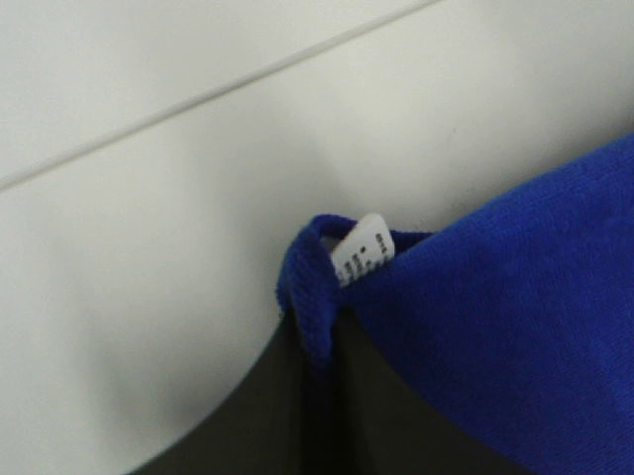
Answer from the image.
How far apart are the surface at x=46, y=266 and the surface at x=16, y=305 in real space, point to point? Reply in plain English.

Just about 1.7 cm.

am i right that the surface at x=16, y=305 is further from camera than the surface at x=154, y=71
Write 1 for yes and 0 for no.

0

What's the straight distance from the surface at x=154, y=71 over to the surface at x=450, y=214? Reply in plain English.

14.3 cm or so.

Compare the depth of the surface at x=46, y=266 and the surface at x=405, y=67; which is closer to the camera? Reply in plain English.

Pretty sure it's the surface at x=46, y=266.

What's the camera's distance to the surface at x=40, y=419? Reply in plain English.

Around 17.7 cm.

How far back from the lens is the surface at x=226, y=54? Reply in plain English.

22.0 cm or so.

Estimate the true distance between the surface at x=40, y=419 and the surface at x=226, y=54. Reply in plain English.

Somewhere around 16.3 cm.

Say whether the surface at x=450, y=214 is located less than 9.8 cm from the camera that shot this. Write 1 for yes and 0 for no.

0

